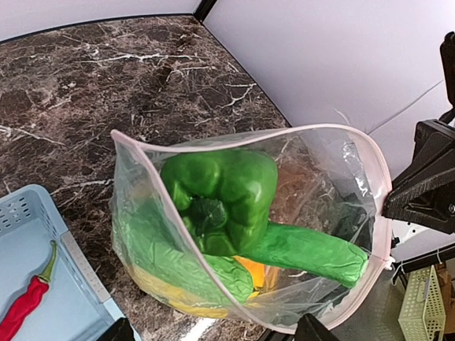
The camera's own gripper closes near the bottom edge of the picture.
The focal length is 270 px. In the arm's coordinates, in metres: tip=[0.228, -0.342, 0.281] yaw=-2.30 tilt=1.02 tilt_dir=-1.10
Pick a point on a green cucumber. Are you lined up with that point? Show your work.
Green cucumber: at (311, 253)
Going straight down, the gripper lands at: (110, 320)
Gap right in the image ≈ 0.093 m
Gap up in the image ≈ 0.046 m
Image right, in the arm's axes = (cos(yaw), sin(yaw)) = (cos(-2.30), sin(-2.30)) = (-0.666, -0.746)
Image up, in the arm's axes = (-sin(yaw), cos(yaw)) = (0.746, -0.666)
Move = gap right × image right + gap up × image up = 0.093 × (-0.666, -0.746) + 0.046 × (0.746, -0.666) = (-0.028, -0.100) m
Goal = tip + move = (0.228, -0.342) + (-0.028, -0.100) = (0.200, -0.442) m
Distance to move = √((-0.028)² + (-0.100)²) = 0.104 m
Lined up (within 0.02 m)? 0.104 ≥ 0.02, so no
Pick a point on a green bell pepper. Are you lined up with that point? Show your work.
Green bell pepper: at (216, 194)
Going straight down, the gripper lands at: (110, 320)
Gap right in the image ≈ 0.015 m
Gap up in the image ≈ 0.071 m
Image right, in the arm's axes = (cos(yaw), sin(yaw)) = (cos(-2.30), sin(-2.30)) = (-0.666, -0.746)
Image up, in the arm's axes = (-sin(yaw), cos(yaw)) = (0.746, -0.666)
Move = gap right × image right + gap up × image up = 0.015 × (-0.666, -0.746) + 0.071 × (0.746, -0.666) = (0.043, -0.058) m
Goal = tip + move = (0.228, -0.342) + (0.043, -0.058) = (0.271, -0.400) m
Distance to move = √(0.043² + (-0.058)²) = 0.072 m
Lined up (within 0.02 m)? 0.072 ≥ 0.02, so no
